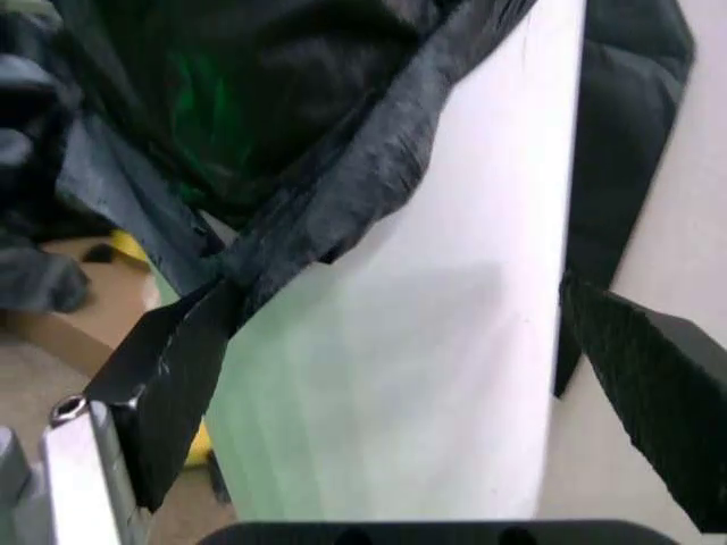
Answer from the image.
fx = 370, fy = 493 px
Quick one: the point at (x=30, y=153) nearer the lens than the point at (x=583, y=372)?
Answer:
No
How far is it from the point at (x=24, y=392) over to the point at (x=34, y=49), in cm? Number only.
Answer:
48.5
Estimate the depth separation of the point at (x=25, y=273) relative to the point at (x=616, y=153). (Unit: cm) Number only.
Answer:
20.5
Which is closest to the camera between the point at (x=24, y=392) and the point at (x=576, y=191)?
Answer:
point at (x=576, y=191)
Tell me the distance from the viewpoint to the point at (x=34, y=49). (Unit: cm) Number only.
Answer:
67.0
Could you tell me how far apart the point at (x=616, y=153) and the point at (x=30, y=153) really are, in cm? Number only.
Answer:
78.4
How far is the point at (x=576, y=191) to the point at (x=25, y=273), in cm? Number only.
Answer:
70.2
